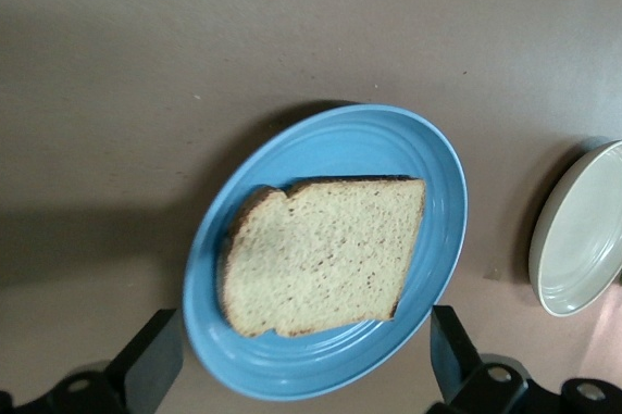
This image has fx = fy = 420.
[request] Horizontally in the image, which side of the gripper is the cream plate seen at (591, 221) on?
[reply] right
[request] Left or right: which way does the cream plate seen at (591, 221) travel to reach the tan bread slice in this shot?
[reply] left
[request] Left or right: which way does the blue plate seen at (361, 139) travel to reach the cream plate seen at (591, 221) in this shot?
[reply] right
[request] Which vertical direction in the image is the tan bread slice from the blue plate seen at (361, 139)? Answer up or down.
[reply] down
